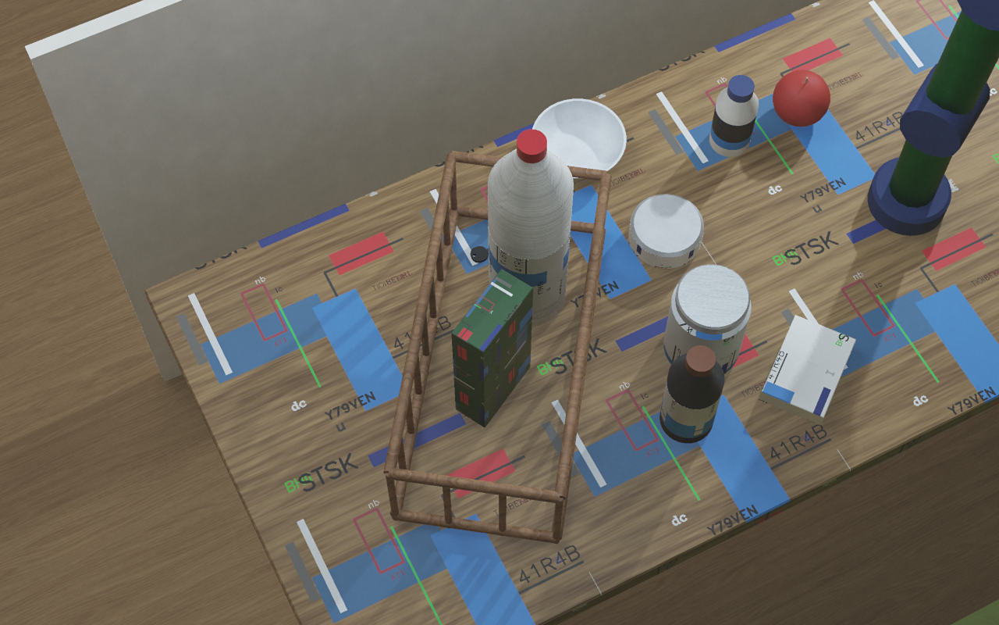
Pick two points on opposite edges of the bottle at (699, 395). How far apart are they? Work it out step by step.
Real span: about 5.7 cm
Edge pixels: (665, 387), (719, 400)
Span in the image = sqrt((719 - 665)^2 + (400 - 387)^2) = 56 px
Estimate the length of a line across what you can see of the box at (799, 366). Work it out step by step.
Real span: about 7.0 cm
Edge pixels: (777, 357), (837, 382)
Span in the image = sqrt((837 - 777)^2 + (382 - 357)^2) = 65 px
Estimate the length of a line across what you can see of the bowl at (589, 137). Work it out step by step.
Real span: about 10.7 cm
Edge pixels: (549, 106), (618, 160)
Span in the image = sqrt((618 - 549)^2 + (160 - 106)^2) = 88 px
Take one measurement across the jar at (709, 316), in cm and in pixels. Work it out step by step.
Real span: about 8.3 cm
Edge pixels: (670, 309), (747, 324)
Span in the image = sqrt((747 - 670)^2 + (324 - 309)^2) = 78 px
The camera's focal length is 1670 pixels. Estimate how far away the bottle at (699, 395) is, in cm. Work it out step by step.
Depth = focal length * real span / span in the image = 1670 * 5.7 / 56 = 170.0 cm
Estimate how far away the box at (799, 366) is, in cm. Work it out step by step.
Depth = focal length * real span / span in the image = 1670 * 7.0 / 65 = 179.8 cm
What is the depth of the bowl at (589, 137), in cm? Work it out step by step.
Depth = focal length * real span / span in the image = 1670 * 10.7 / 88 = 203.1 cm
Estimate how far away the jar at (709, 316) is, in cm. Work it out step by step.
Depth = focal length * real span / span in the image = 1670 * 8.3 / 78 = 177.7 cm
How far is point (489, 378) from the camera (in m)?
1.74
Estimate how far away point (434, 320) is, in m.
1.88
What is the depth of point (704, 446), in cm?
182.2
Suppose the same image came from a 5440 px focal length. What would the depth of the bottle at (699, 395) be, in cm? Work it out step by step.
Depth = focal length * real span / span in the image = 5440 * 5.7 / 56 = 553.7 cm
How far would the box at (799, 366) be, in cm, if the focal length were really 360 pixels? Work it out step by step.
Depth = focal length * real span / span in the image = 360 * 7.0 / 65 = 38.8 cm
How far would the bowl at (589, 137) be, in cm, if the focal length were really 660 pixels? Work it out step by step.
Depth = focal length * real span / span in the image = 660 * 10.7 / 88 = 80.2 cm
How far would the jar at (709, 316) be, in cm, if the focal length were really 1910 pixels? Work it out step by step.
Depth = focal length * real span / span in the image = 1910 * 8.3 / 78 = 203.2 cm
